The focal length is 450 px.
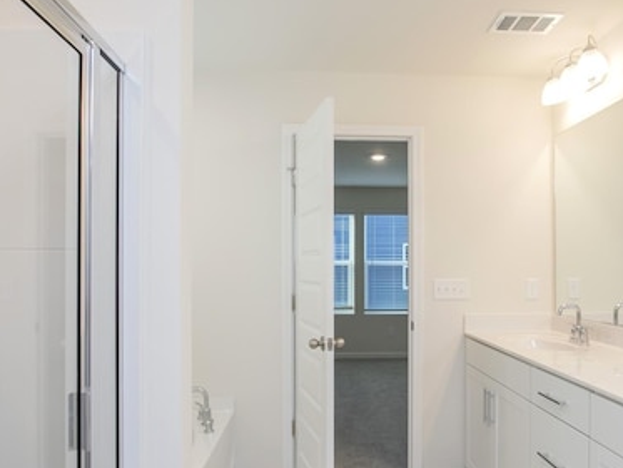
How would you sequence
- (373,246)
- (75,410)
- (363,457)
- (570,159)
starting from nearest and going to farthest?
(75,410), (570,159), (363,457), (373,246)

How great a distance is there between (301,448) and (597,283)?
181 cm

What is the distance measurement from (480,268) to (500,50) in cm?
120

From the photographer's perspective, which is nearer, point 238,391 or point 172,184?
point 172,184

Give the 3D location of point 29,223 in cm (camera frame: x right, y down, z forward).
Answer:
(-64, -2, 108)

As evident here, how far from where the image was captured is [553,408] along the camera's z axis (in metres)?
1.55

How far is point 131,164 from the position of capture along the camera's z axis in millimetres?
1189

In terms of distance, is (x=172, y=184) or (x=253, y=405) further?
(x=253, y=405)

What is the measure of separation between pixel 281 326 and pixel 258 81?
1.43 metres

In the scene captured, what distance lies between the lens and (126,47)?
1.20m

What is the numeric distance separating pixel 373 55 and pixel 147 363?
200cm

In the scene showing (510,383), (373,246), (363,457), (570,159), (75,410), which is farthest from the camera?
(373,246)

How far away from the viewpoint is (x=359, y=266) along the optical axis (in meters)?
6.41

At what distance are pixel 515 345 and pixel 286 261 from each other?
4.28ft

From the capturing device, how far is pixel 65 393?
1056 millimetres

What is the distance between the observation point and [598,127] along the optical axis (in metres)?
2.25

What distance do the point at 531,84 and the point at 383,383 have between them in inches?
141

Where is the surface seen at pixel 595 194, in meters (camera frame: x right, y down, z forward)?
(1.51, -0.20, 2.27)

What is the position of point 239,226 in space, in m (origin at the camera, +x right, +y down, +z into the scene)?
(-0.40, -0.03, 2.63)

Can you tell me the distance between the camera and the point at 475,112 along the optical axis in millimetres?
2674

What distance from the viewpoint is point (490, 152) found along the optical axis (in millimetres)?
2657

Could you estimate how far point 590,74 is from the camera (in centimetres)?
210

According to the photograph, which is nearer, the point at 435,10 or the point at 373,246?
the point at 435,10
